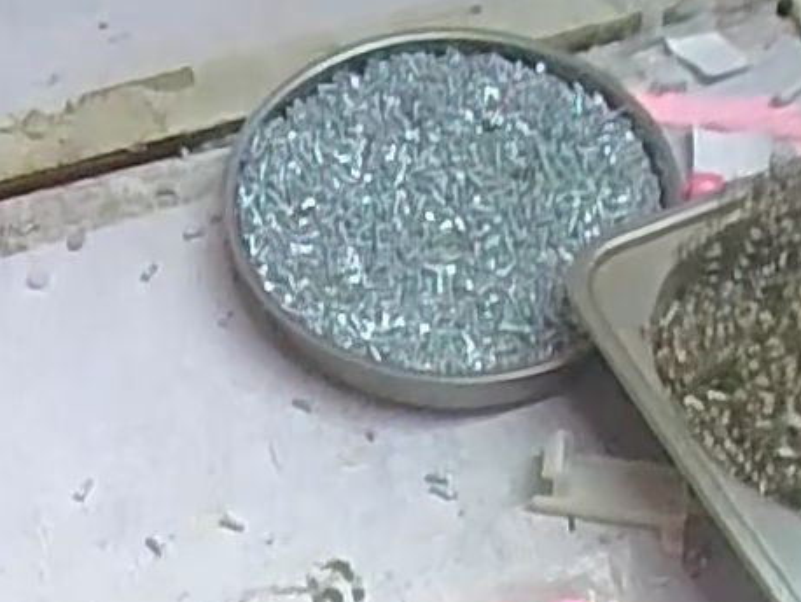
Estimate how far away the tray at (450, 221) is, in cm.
37.0
